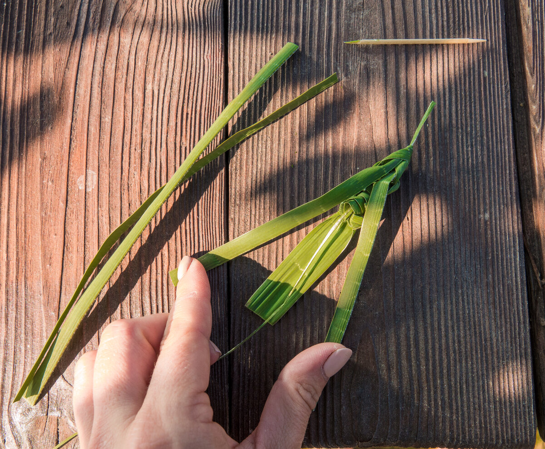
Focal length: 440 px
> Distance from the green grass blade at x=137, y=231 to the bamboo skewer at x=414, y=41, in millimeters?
It comes to 181 mm.
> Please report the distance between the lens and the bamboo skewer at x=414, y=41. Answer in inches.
Roughly 9.5 in from the viewpoint.
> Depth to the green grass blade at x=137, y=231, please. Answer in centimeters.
It's roughly 22.0 cm from the lens.
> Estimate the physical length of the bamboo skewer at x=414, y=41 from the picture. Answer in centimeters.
7.8 cm end to end.
